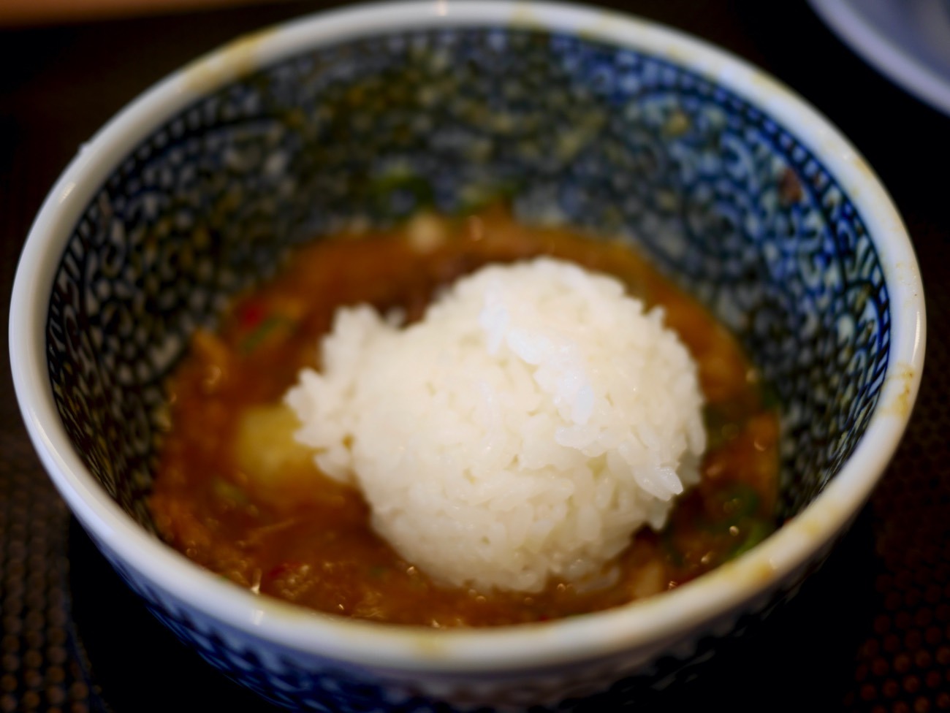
The depth of the scoop of white rice is 18.1 cm.
The estimated depth of the surface at (261, 145) from the camera is 21.0 cm.
The camera is separated from the surface at (361, 576) by 18.0 cm.
The camera depth at the surface at (620, 199) is 21.9 cm.
The estimated depth of the surface at (259, 473) from the camera is 19.2 cm.
